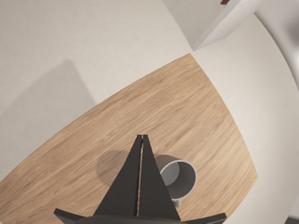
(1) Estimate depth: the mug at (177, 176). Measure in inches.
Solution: Its depth is about 11.4 in.
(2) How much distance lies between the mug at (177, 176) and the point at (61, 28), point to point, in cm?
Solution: Straight line: 149.7 cm.
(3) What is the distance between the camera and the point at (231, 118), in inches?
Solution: It's 14.3 in away.
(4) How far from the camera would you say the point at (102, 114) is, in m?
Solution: Somewhere near 0.282 m.
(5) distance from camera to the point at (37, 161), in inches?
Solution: Maybe 8.8 in.
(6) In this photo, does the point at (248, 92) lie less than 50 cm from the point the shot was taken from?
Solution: no
